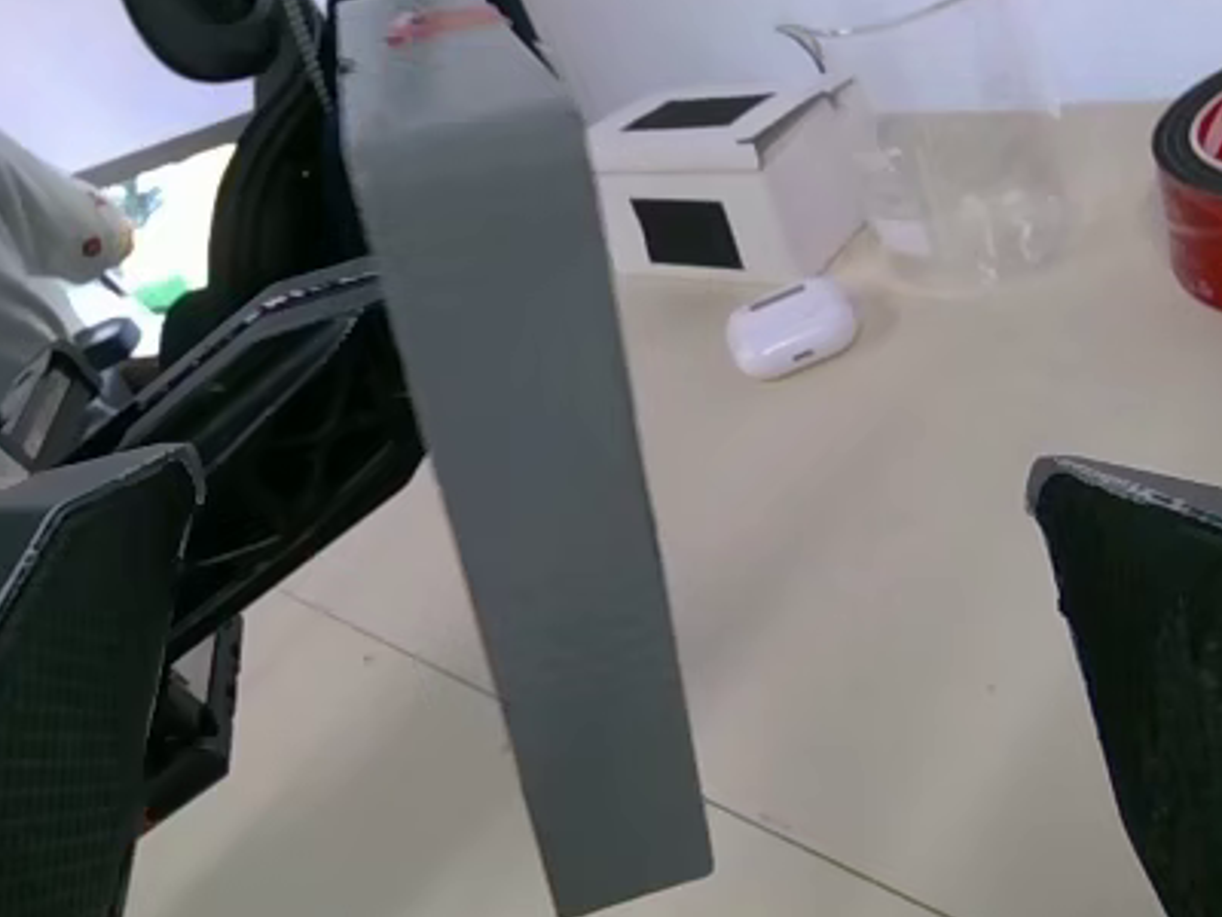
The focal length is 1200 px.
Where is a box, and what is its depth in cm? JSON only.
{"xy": [731, 175], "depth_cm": 53.6}
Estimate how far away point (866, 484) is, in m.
0.439
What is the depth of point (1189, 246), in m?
0.421
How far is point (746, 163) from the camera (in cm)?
52.5
